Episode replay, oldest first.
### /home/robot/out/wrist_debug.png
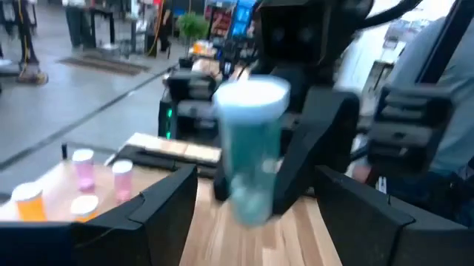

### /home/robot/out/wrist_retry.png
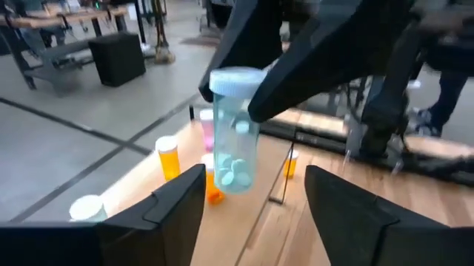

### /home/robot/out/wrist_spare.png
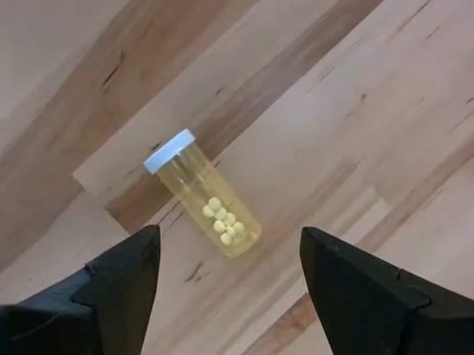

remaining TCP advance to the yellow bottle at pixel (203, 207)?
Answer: Still 0.059 m.
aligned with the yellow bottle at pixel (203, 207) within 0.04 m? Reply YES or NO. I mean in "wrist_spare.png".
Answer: YES
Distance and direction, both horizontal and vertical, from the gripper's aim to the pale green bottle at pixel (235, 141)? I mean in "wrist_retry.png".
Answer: Go 0.011 m left and 0.013 m up.
